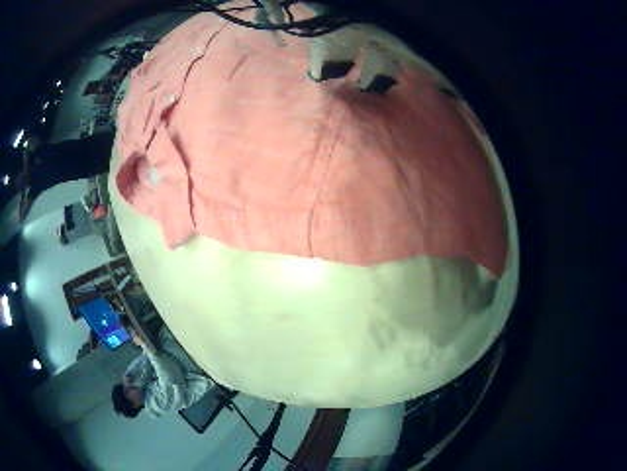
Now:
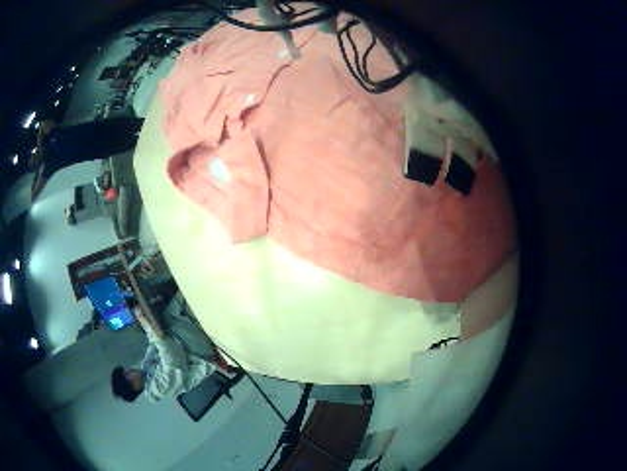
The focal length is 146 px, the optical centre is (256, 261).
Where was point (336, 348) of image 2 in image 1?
[289, 378]
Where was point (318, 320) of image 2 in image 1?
[263, 354]
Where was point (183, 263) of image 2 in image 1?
[153, 290]
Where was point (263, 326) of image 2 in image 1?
[223, 353]
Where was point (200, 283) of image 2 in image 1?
[169, 309]
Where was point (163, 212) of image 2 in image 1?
[132, 242]
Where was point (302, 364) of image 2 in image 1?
[266, 387]
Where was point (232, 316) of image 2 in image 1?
[198, 341]
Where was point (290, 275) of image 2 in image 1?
[227, 311]
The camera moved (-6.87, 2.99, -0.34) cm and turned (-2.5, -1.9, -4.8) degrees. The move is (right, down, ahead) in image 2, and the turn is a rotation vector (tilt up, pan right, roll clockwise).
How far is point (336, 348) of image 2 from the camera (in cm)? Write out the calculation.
Match in image 1: (289, 378)
Lens distortion: too large to triangulate
Depth ≈ 15.6 cm
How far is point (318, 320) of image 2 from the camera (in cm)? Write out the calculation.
Match in image 1: (263, 354)
Lens distortion: too large to triangulate
Depth ≈ 15.9 cm
